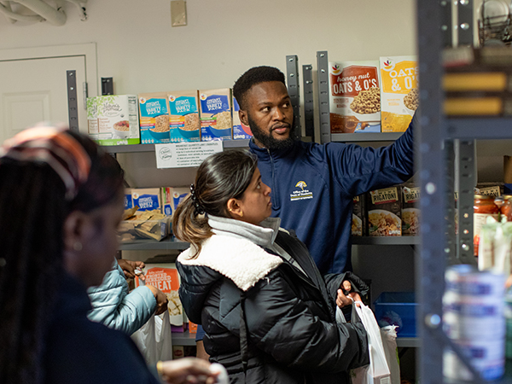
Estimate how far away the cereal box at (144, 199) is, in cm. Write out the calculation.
Opposite edges: (131, 197), (161, 197)
Real size ≈ 17.7 cm
Size in the image = 161 − 131 = 30 px
Focal length ≈ 500 px
Depth = focal length × real size ÷ size in the image = 500 × 17.7 ÷ 30 = 295.0 cm
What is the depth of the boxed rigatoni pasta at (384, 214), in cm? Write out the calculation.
Opposite edges: (384, 188), (384, 236)
Real size ≈ 25.1 cm
Size in the image = 236 − 188 = 48 px
Depth = focal length × real size ÷ size in the image = 500 × 25.1 ÷ 48 = 261.5 cm
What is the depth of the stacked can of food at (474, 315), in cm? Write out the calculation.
Opposite edges: (469, 265), (469, 381)
Real size ≈ 18.8 cm
Size in the image = 381 − 265 = 116 px
Depth = focal length × real size ÷ size in the image = 500 × 18.8 ÷ 116 = 81.0 cm
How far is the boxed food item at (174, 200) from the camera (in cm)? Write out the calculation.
Opposite edges: (170, 187), (170, 215)
Real size ≈ 16.4 cm
Size in the image = 215 − 187 = 28 px
Depth = focal length × real size ÷ size in the image = 500 × 16.4 ÷ 28 = 292.9 cm
